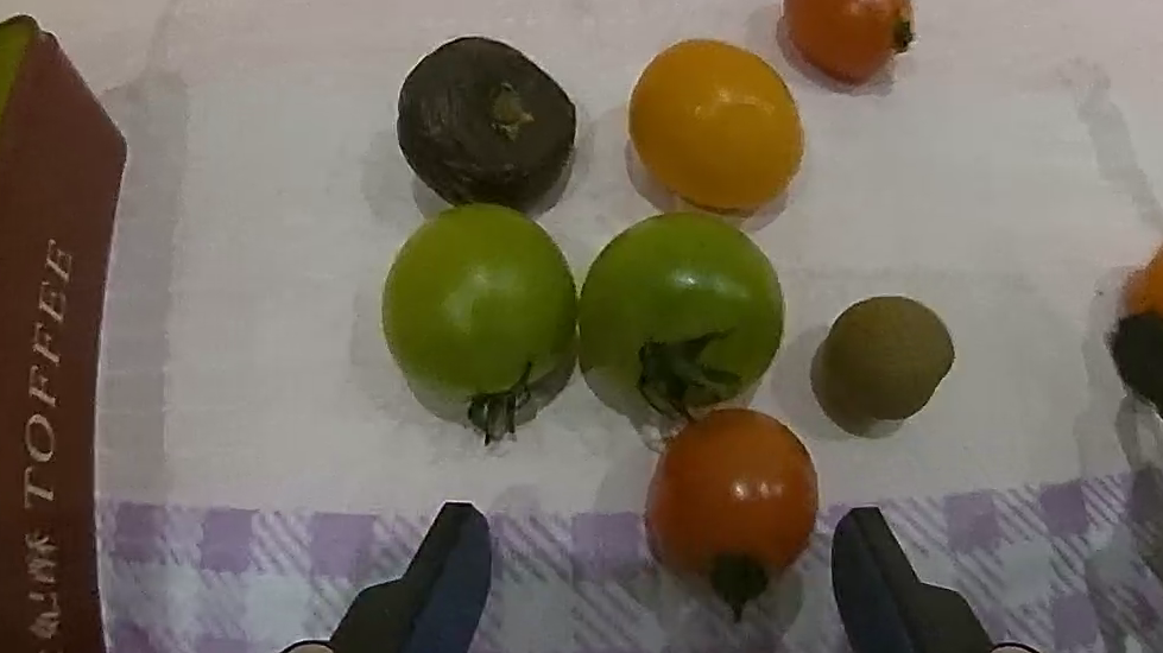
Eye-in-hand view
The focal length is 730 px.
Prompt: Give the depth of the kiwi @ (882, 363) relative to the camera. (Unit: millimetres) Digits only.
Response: 131

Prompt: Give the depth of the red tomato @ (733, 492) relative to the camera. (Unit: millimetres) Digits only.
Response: 112

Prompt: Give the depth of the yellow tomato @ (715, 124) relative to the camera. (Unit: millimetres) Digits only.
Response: 142

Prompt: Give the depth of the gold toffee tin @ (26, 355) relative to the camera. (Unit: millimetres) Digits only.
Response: 107

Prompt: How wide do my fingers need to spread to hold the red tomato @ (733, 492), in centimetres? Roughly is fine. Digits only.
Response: 3

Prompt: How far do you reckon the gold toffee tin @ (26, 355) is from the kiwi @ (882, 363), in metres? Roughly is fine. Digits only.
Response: 0.17

